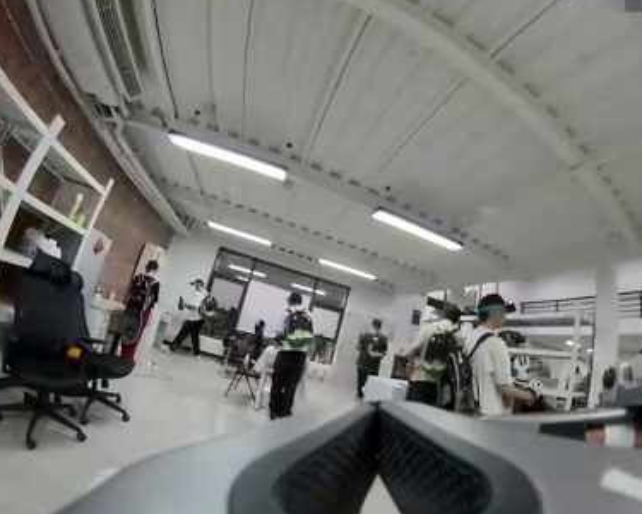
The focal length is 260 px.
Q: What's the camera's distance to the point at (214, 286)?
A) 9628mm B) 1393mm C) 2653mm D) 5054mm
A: D)
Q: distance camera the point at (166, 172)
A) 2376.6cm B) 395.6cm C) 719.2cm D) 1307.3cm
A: B)
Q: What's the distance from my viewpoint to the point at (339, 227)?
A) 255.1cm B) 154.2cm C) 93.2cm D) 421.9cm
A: D)
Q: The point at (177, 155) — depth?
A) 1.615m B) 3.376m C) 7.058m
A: B)
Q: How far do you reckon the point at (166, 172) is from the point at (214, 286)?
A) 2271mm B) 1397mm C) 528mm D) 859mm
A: A)
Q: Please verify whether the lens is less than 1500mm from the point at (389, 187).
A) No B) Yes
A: A)
